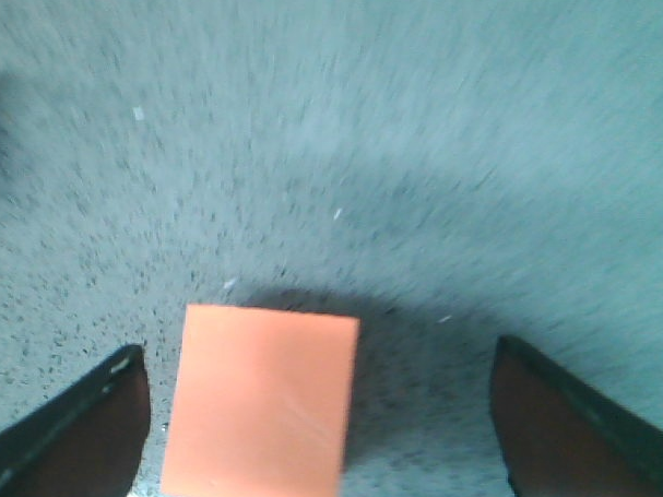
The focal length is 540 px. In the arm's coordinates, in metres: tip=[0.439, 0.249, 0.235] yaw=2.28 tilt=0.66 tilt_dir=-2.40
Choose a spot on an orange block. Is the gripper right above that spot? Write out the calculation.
Orange block: at (262, 404)
Spot straight below the gripper: (336, 388)
Error right in the picture ≈ -0.024 m
Error up in the picture ≈ -0.005 m
Picture right, in the arm's axes = (cos(yaw), sin(yaw)) = (cos(2.28), sin(2.28)) = (-0.651, 0.759)
Picture up, in the arm's axes = (-sin(yaw), cos(yaw)) = (-0.759, -0.651)
Move = error right · picture right + error up · picture up = -0.024 · (-0.651, 0.759) + (-0.005) · (-0.759, -0.651) = (0.019, -0.015) m
Goal = tip + move = (0.439, 0.249) + (0.019, -0.015) = (0.458, 0.234) m
Length of the move = √(0.019² + (-0.015)²) = 0.024 m
Lined up (within 0.02 m)? 0.024 ≥ 0.02, so no
